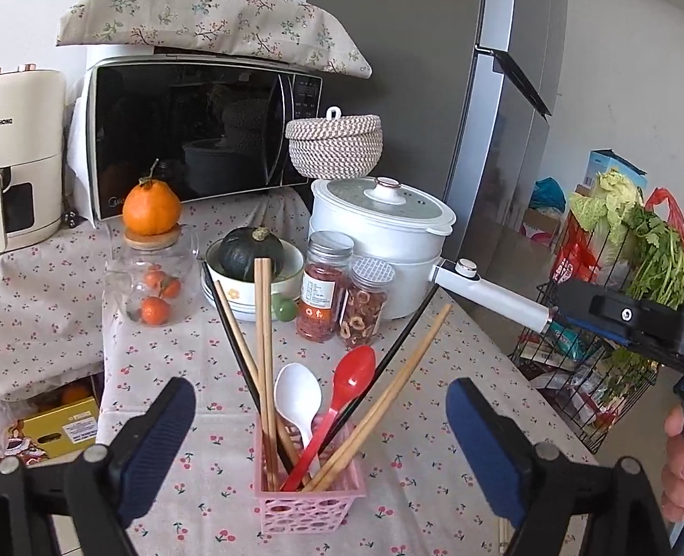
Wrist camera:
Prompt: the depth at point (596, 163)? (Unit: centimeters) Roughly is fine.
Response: roughly 97 centimeters

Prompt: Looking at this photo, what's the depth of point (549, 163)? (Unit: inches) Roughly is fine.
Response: roughly 90 inches

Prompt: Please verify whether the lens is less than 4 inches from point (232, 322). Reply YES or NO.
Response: NO

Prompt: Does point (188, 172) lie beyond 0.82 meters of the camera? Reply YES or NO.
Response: NO

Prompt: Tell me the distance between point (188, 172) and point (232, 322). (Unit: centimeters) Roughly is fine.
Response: roughly 40 centimeters

